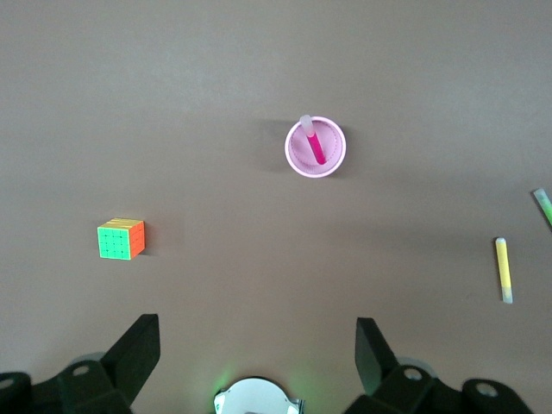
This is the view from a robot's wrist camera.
Question: How distant is the pink marker at (x=305, y=120) from the gripper fingertips? Roughly is fine.
Answer: 37 cm

